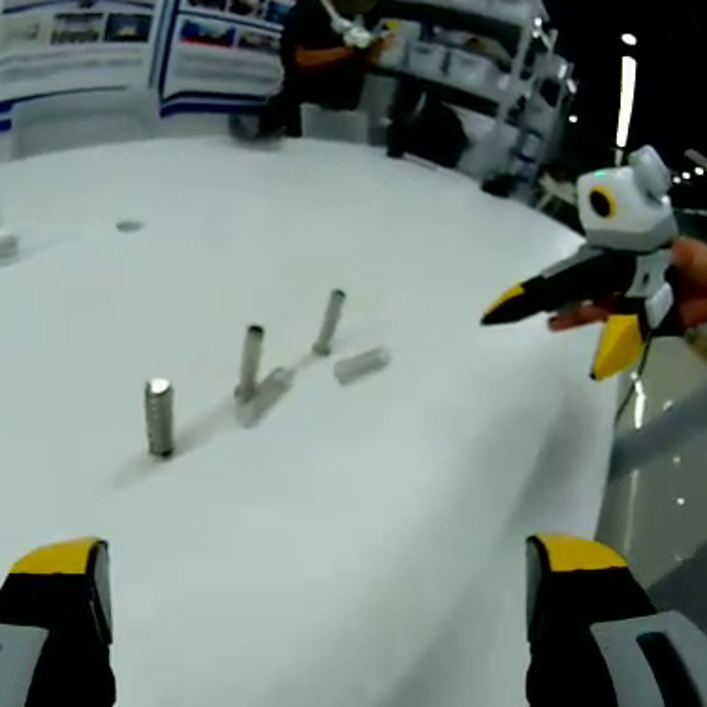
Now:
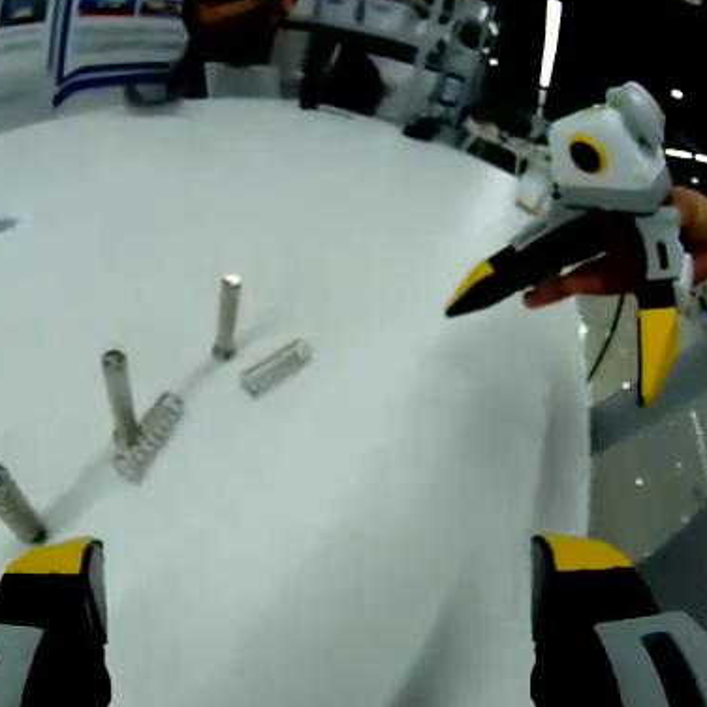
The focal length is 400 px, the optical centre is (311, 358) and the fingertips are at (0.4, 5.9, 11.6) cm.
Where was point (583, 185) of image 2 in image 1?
[599, 228]
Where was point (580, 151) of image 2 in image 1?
[596, 199]
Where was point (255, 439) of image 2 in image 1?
[342, 420]
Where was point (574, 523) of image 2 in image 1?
[587, 523]
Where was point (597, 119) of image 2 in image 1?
[612, 174]
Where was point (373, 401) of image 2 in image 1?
[435, 400]
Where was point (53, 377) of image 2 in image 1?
[184, 345]
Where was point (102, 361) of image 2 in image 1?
[248, 330]
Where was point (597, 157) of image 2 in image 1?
[608, 204]
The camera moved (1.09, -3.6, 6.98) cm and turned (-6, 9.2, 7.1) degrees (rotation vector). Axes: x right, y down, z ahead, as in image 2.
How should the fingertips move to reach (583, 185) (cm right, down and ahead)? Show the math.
Match in image 1: (599, 228)
Lens distortion: too large to triangulate
Depth ≈ 19.2 cm
Right of the camera ≈ 17.2 cm
Down from the camera ≈ -10.9 cm
Offset = (right, down, depth) − fingertips = (17.2, -10.9, 19.2) − (0.4, 5.9, 11.6) = (16.8, -16.8, 7.6) cm
If I closed now, would that point be between the fingertips? no
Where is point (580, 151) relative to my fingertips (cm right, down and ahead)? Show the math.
Match in image 1: (596, 199)
Lens distortion: too large to triangulate
Depth ≈ 17.3 cm
Right of the camera ≈ 15.9 cm
Down from the camera ≈ -12.2 cm
Offset = (right, down, depth) − fingertips = (15.9, -12.2, 17.3) − (0.4, 5.9, 11.6) = (15.5, -18.1, 5.7) cm
If I closed now, would that point be between the fingertips? no
